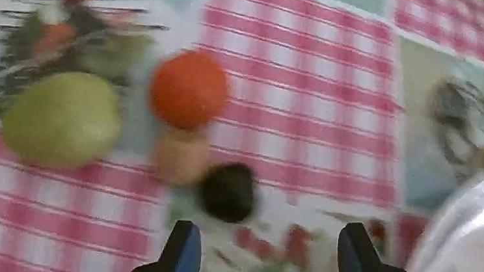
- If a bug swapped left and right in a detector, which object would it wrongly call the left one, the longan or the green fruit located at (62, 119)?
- the longan
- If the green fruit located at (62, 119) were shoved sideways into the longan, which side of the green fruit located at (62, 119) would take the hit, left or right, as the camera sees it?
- right
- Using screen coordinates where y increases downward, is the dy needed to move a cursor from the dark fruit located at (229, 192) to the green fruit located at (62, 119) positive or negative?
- negative
